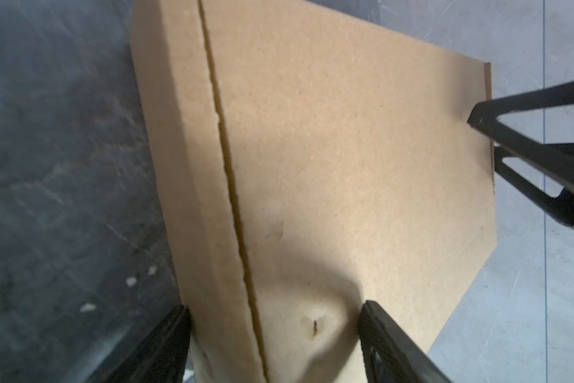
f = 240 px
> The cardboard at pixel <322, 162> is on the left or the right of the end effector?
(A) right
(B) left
(A)
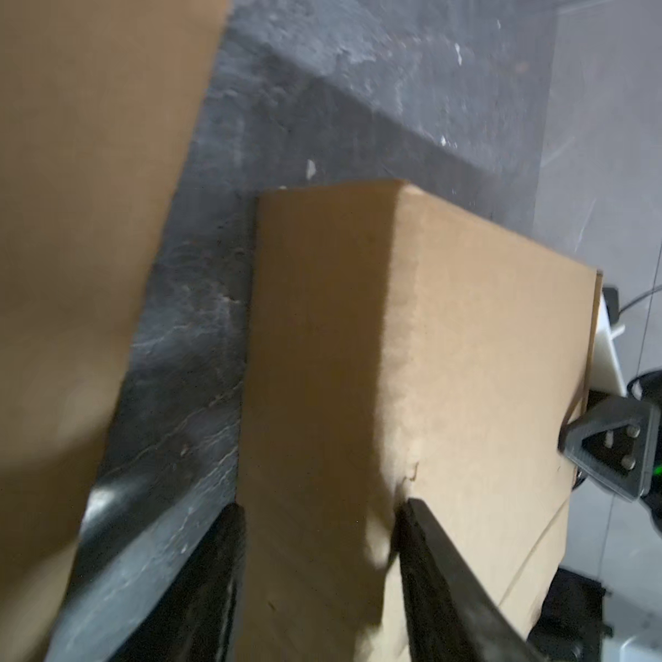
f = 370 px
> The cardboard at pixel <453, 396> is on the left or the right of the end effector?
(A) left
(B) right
(B)
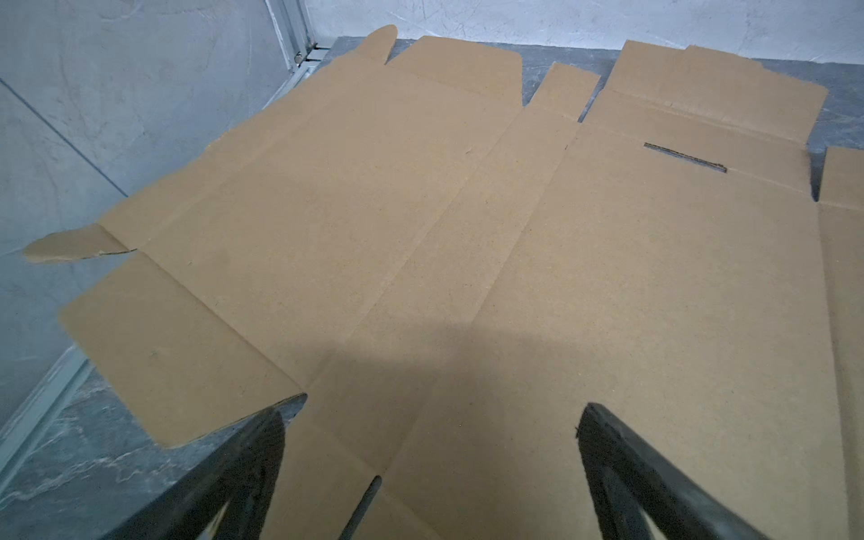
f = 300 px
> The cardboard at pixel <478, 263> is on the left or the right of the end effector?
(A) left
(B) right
(B)
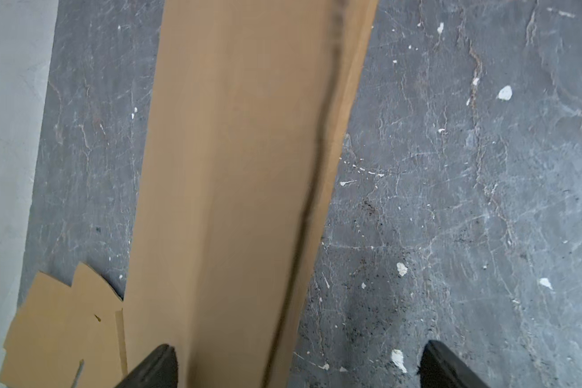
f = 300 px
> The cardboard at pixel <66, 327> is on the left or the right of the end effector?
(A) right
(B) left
(B)
